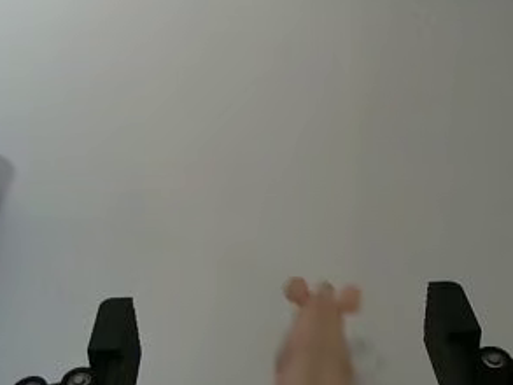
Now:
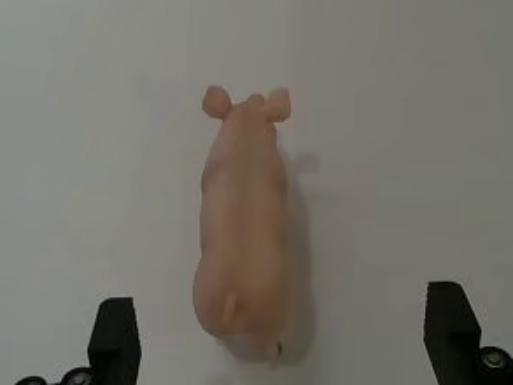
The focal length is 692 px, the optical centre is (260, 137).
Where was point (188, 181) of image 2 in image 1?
[256, 352]
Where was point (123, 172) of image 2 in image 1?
[200, 336]
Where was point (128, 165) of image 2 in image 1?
[205, 330]
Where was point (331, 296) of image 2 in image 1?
out of view
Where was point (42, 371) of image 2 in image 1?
out of view
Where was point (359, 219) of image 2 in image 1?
out of view
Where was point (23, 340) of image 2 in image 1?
out of view
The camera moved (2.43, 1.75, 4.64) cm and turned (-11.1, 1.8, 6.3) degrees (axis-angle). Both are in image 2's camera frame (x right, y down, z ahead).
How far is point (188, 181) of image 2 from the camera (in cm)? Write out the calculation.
Match in image 1: (256, 352)
Lens distortion: small
Corrected for the turn = (256, 352) rotated by (11.1, -1.8, -6.3) degrees = (250, 212)
Parallax in x = 250 - 188 = 62 px
Pixels from centre = 250 - 260 = -10 px
Depth = (focal length * move right - pixels from centre * move ahead) / parallax = (692 * 2.43 - (-10) * 4.64) / 62 = (1681.56 - (-46.4)) / 62 = 1727.96 / 62 = 27.9 cm
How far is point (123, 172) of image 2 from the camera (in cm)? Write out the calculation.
Match in image 1: (200, 336)
Lens distortion: small
Corrected for the turn = (200, 336) rotated by (11.1, -1.8, -6.3) degrees = (195, 204)
Parallax in x = 195 - 123 = 72 px
Pixels from centre = 195 - 260 = -65 px
Depth = (focal length * move right - pixels from centre * move ahead) / parallax = (692 * 2.43 - (-65) * 4.64) / 72 = (1681.56 - (-301.6)) / 72 = 1983.16 / 72 = 27.5 cm
